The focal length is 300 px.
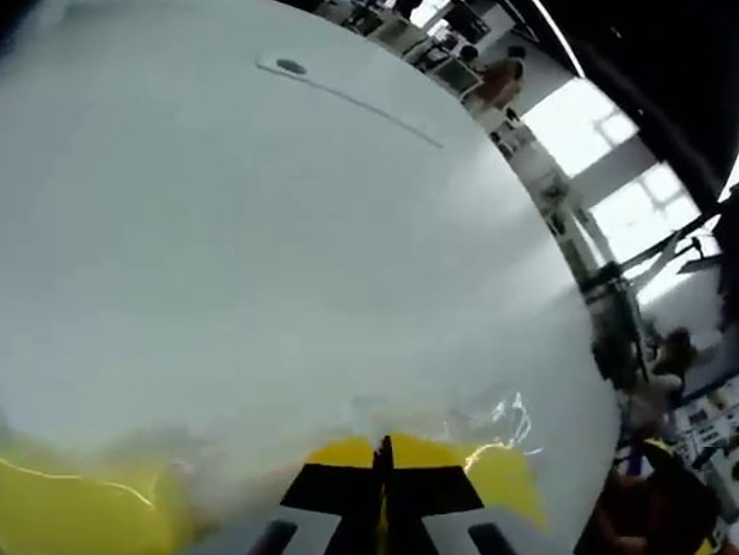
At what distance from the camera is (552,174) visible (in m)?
3.741

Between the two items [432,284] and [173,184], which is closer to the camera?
[173,184]

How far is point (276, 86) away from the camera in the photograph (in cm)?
23.8

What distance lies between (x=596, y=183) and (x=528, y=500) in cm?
492.8

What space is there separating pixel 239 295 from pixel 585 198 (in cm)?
490.0

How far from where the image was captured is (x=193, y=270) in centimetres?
11.7

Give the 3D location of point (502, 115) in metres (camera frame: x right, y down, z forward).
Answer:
(1.700, -2.161, 3.216)

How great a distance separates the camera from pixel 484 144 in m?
0.682

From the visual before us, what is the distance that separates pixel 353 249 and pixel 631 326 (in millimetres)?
754

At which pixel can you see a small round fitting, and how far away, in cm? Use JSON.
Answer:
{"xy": [290, 66], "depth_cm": 27.8}

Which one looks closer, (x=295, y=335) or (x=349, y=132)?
(x=295, y=335)

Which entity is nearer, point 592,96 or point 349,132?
point 349,132

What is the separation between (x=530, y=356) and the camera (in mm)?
264

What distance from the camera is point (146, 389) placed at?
0.082 metres

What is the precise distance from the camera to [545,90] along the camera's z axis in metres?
3.873

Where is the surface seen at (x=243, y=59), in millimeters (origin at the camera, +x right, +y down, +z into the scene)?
(-137, -236, 235)

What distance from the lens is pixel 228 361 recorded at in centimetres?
10.8

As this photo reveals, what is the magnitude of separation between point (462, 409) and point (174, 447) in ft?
0.537
